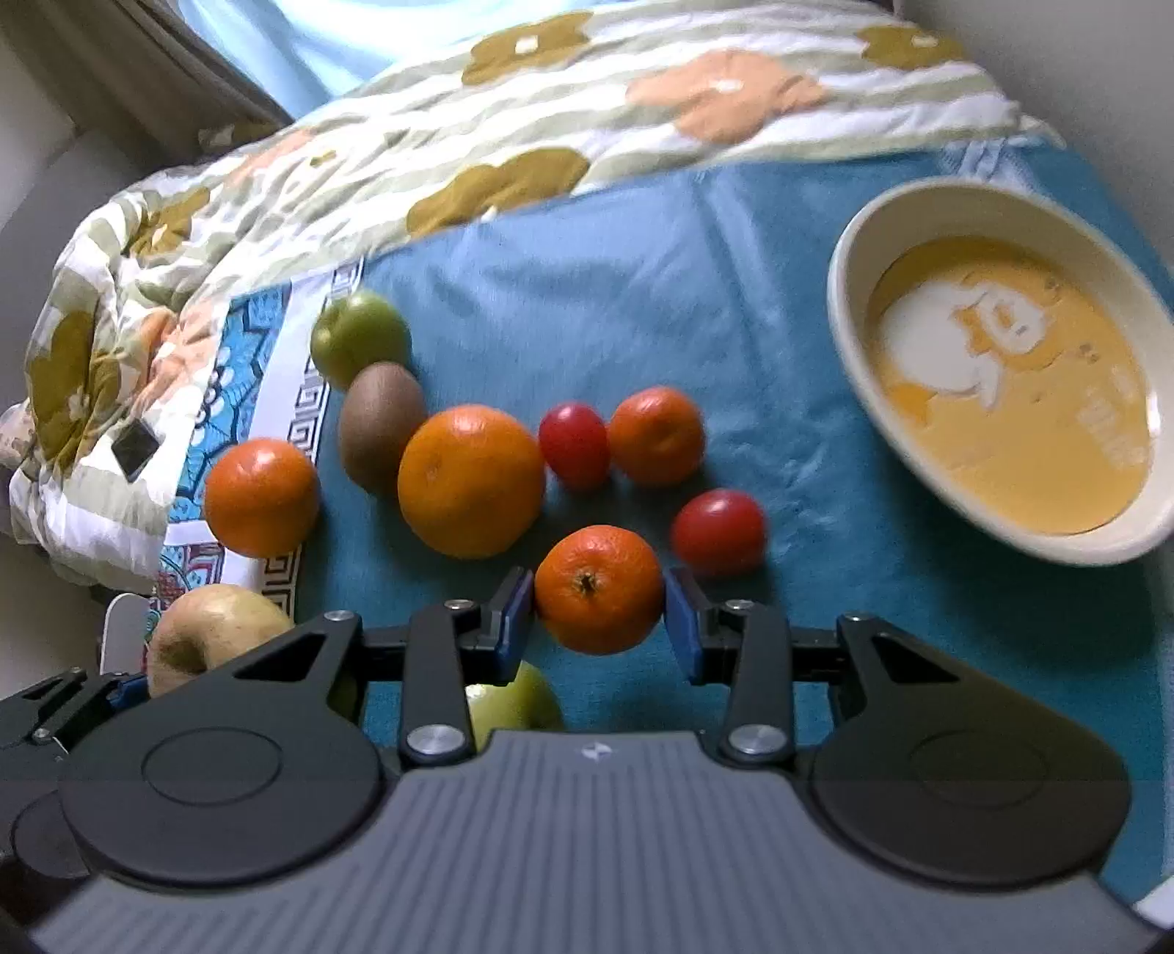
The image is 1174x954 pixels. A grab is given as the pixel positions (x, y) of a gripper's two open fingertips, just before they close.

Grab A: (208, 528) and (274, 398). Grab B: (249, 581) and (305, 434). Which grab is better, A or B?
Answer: B

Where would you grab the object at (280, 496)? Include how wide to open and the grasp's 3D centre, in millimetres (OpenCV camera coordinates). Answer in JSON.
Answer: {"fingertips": [[238, 578], [310, 433]], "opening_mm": 83, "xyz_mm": [-159, 27, 237]}

